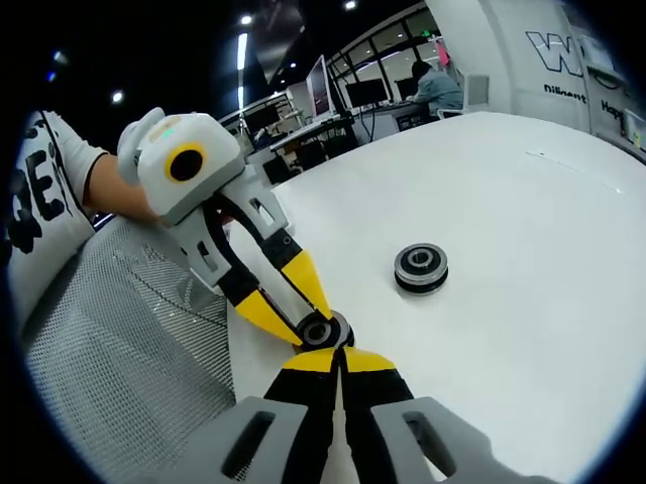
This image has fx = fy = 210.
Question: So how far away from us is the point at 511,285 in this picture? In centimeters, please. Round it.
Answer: 12 centimeters

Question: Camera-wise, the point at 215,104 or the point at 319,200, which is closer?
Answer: the point at 319,200

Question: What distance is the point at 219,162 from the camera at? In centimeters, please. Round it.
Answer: 11 centimeters

